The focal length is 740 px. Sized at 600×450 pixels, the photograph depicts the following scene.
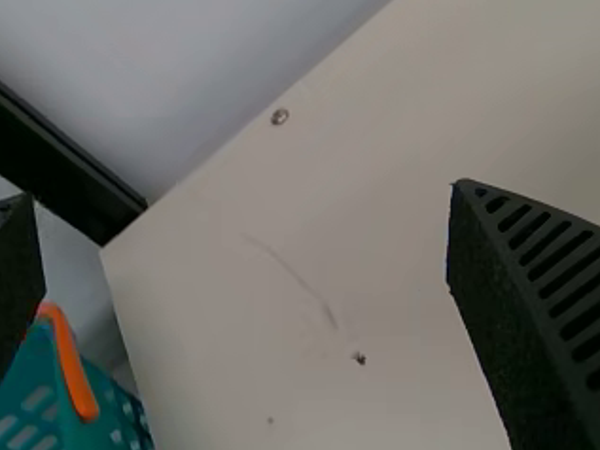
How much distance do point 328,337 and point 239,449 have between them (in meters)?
0.075

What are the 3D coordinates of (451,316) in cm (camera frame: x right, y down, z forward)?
(7.6, 4.6, 37.1)

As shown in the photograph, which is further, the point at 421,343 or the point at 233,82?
the point at 233,82

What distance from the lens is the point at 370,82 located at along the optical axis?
0.492m

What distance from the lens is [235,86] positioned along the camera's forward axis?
558mm

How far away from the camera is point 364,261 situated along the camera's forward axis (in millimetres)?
417

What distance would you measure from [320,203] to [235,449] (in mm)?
153

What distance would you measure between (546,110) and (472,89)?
5.1cm

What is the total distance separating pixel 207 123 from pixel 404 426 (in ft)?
0.985

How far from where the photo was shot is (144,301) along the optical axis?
1.619 feet

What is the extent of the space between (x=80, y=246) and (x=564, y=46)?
38.4 cm

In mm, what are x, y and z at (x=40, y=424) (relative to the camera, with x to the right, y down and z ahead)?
(-170, 130, 486)

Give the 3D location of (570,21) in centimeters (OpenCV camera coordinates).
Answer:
(16.0, -12.0, 43.0)

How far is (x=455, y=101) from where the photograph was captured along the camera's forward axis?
0.445 meters

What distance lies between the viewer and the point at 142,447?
1.412 ft

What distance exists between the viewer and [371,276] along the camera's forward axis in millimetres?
409

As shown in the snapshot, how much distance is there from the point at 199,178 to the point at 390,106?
151 millimetres

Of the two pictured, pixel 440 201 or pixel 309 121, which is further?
pixel 309 121

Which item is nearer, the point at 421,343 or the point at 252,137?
the point at 421,343

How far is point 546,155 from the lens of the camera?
0.392 m

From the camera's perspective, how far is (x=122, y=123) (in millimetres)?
540
